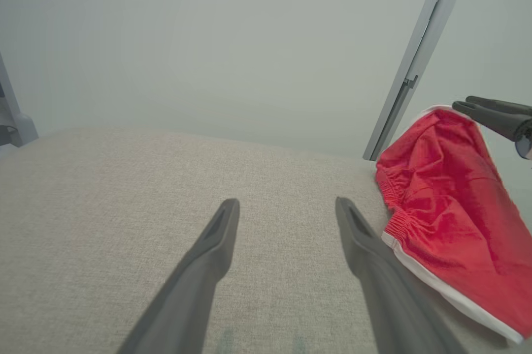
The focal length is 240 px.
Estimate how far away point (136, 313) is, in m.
0.15
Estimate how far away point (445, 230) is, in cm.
23.5
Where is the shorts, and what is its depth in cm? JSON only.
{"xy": [449, 212], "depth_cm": 24.6}
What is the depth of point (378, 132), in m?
0.72
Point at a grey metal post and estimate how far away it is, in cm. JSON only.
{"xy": [404, 83], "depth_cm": 65.6}
